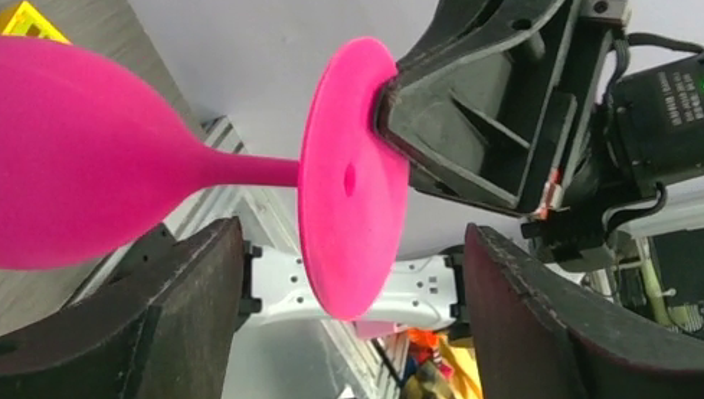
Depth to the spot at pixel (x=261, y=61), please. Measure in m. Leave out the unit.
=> 0.755
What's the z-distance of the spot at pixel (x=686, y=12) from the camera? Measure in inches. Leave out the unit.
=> 24.4
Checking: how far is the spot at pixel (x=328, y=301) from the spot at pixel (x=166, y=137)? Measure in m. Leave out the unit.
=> 0.072
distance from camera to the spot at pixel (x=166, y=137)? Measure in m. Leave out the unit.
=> 0.182
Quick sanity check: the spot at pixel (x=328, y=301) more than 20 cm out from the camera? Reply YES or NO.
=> NO
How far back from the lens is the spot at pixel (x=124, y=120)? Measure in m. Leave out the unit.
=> 0.180
